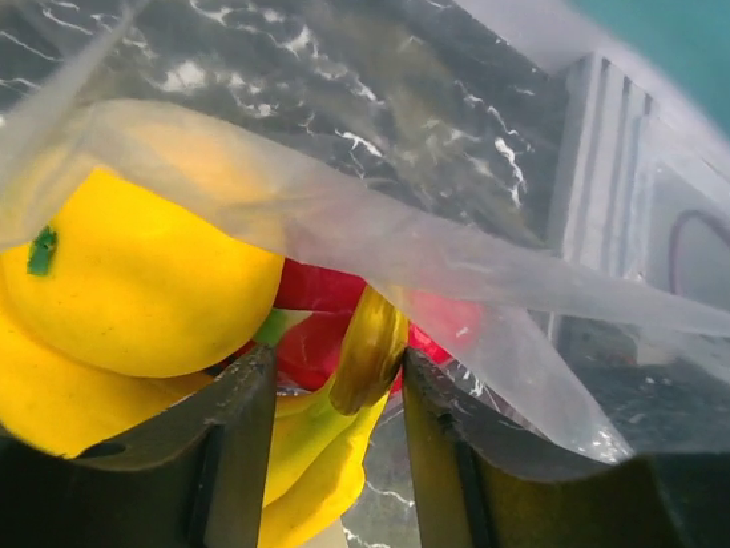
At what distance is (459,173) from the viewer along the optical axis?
0.355m

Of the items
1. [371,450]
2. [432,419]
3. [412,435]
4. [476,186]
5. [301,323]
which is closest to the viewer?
[432,419]

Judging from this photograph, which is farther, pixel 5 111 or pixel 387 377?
pixel 5 111

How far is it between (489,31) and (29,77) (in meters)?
0.317

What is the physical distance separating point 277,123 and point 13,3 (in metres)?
0.134

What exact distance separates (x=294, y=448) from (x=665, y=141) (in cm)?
48.2

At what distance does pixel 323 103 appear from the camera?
0.314 meters

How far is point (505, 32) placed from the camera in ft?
1.364

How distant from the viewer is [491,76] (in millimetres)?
394

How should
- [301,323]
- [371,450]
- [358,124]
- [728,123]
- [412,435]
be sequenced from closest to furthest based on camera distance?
1. [412,435]
2. [301,323]
3. [371,450]
4. [358,124]
5. [728,123]

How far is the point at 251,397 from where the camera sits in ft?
0.354

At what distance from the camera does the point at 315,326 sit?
180 mm

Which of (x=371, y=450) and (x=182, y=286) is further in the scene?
(x=371, y=450)

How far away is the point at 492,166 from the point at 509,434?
310 mm

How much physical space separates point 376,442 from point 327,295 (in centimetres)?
13.0

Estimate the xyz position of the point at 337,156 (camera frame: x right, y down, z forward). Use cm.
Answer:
(-1.7, -6.9, 31.0)

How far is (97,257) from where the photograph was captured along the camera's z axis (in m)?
0.132

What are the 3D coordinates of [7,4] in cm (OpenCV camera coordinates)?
(-16.7, -12.6, 23.9)

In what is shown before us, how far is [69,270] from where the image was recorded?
0.132m

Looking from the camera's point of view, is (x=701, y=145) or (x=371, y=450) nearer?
(x=371, y=450)

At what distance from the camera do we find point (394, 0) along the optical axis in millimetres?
363

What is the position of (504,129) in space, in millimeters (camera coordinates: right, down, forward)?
(102, -106, 388)

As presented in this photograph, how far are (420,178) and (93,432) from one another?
0.808 ft
